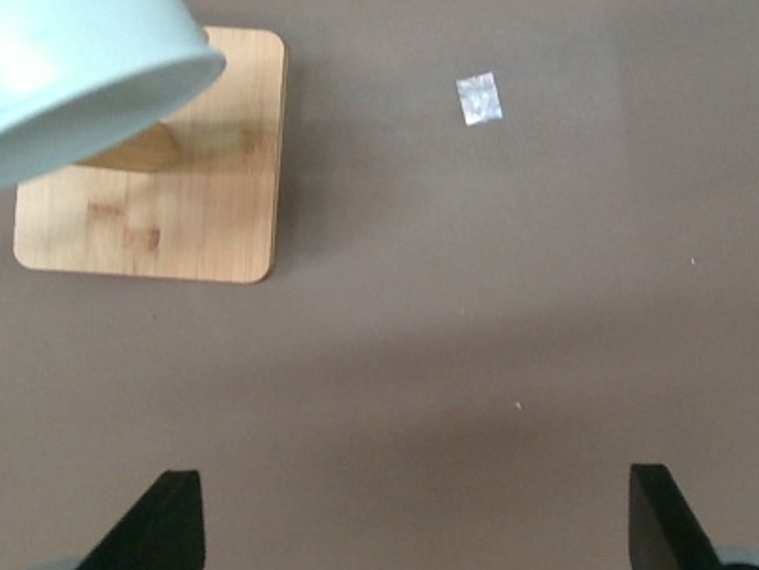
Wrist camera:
Would shifting the gripper to the left, as the camera sees it, shrink its sideways misalignment with the white cup? Yes.
After mirroring the image top-to-bottom, is the white cup on the right or left side? Left.
